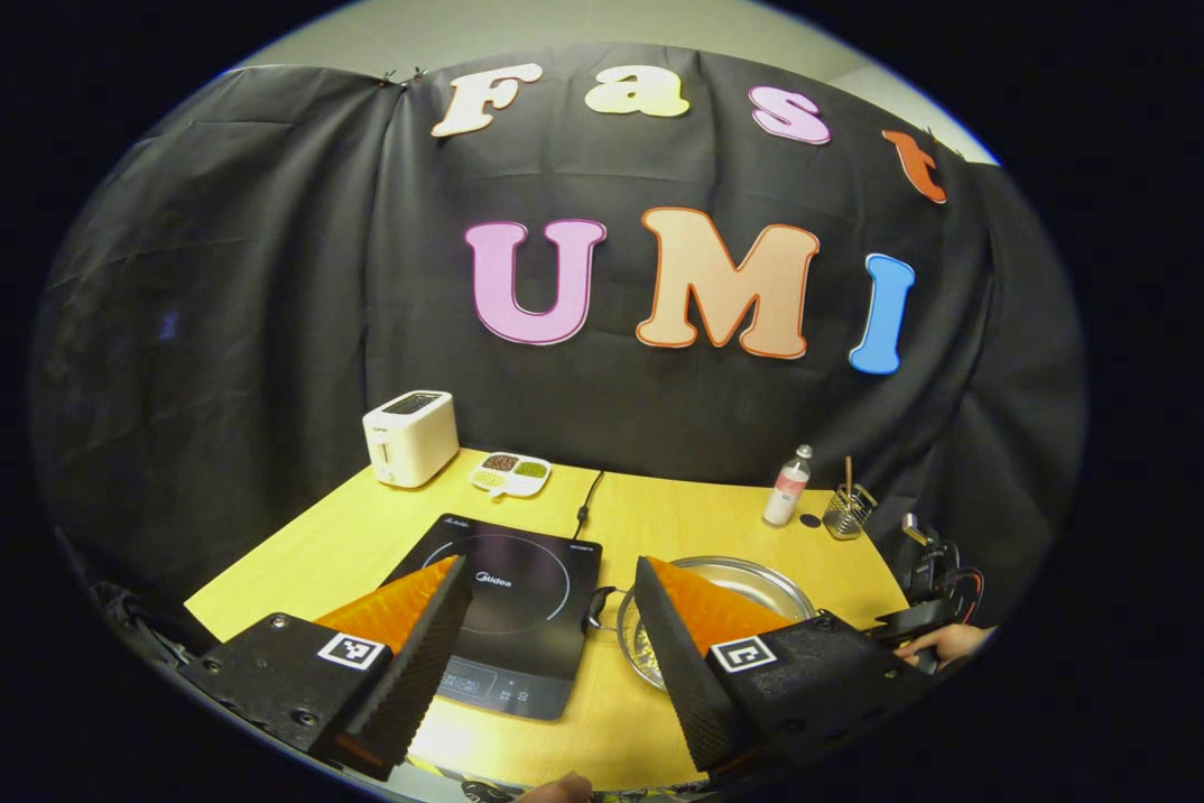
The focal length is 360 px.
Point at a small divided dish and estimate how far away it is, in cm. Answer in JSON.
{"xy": [510, 472], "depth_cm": 75.4}
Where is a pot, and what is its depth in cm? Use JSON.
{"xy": [735, 578], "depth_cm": 39.5}
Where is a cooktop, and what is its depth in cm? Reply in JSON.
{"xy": [510, 608], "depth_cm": 36.1}
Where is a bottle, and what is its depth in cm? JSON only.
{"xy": [788, 486], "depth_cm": 54.8}
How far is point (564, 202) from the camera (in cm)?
61.5
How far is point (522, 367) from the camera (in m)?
0.770
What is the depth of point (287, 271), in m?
0.593
